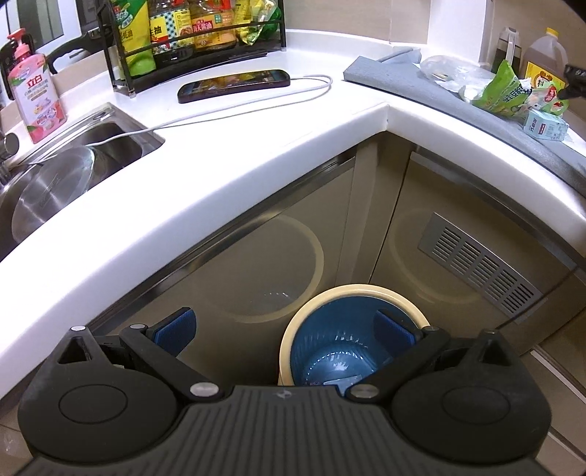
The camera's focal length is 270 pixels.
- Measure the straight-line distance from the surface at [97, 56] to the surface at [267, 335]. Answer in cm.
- Around 73.7 centimetres.
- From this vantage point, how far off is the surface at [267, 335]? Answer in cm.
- 43.8 centimetres or so.
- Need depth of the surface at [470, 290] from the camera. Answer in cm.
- The depth is 36.8 centimetres.
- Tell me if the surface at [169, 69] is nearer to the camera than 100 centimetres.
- Yes
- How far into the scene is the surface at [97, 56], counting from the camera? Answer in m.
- 0.414 metres.
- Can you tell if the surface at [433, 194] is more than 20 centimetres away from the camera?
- Yes
